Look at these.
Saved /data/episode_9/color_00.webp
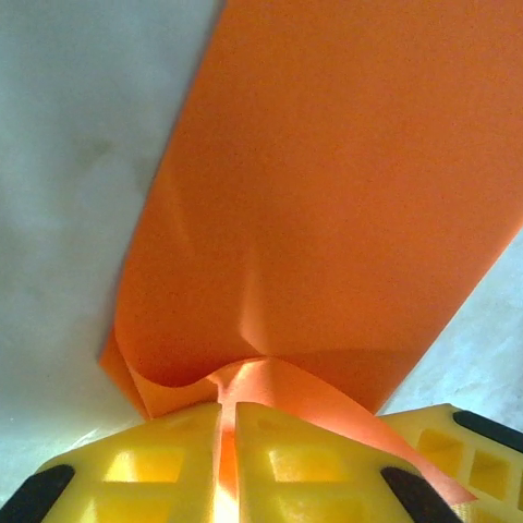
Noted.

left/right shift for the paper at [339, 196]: 2 cm to the right
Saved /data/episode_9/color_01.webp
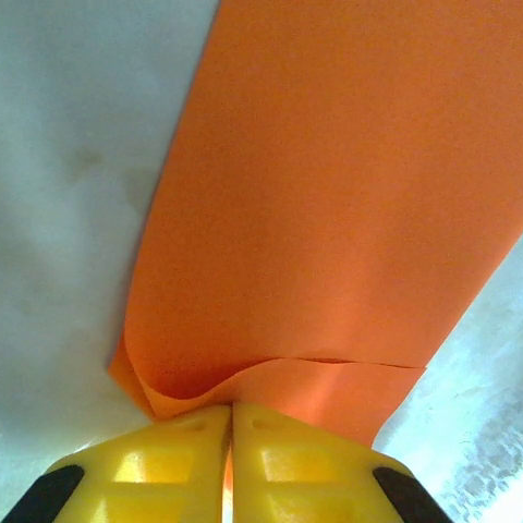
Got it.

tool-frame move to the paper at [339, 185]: 2 cm to the right, 5 cm up and 1 cm forward
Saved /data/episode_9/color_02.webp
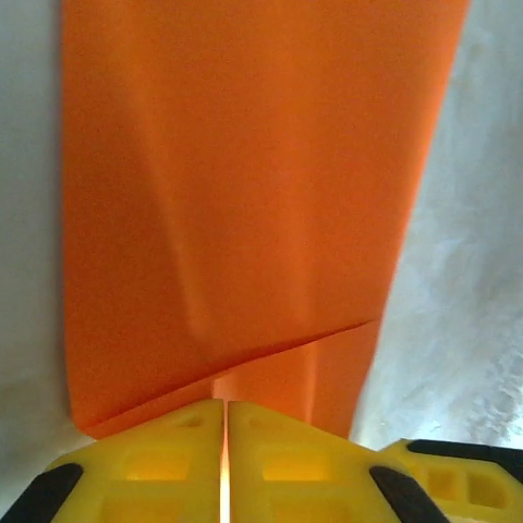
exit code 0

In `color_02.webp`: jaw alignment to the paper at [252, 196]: 0 cm to the right and 5 cm up
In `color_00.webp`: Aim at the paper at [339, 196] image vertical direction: up
